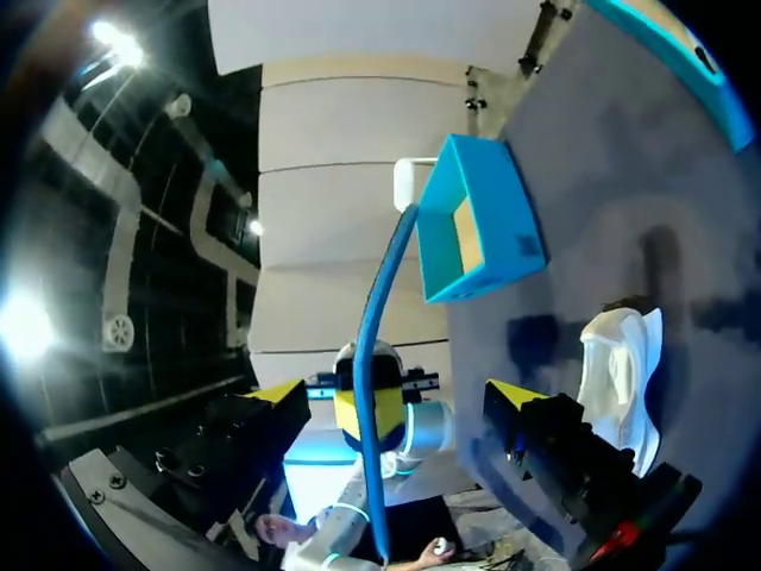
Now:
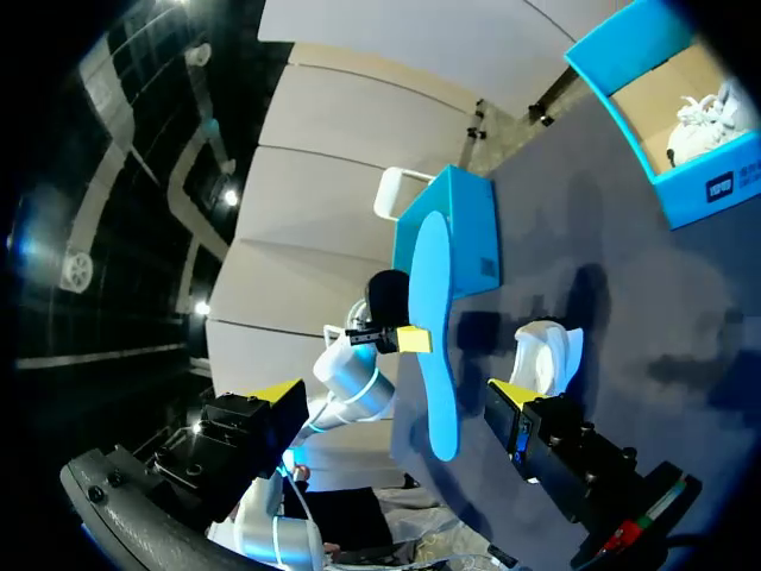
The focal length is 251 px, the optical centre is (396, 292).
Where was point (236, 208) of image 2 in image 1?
[260, 238]
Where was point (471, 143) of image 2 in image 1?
[473, 115]
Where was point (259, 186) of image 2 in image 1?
[273, 211]
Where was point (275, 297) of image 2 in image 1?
[314, 318]
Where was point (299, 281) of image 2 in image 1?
[335, 296]
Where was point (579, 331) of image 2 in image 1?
[657, 312]
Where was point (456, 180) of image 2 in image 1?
[462, 148]
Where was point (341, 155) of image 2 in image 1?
[348, 160]
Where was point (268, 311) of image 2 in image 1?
[309, 333]
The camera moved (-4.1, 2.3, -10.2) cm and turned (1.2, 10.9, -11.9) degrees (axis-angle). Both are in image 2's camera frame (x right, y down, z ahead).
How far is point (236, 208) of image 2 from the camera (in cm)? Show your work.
Same point in image 1: (260, 238)
Lens distortion: too large to triangulate
Depth by eye ≈ 460.5 cm
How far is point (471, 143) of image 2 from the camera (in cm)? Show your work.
Same point in image 1: (473, 115)
Lens distortion: too large to triangulate
Depth by eye ≈ 204.3 cm
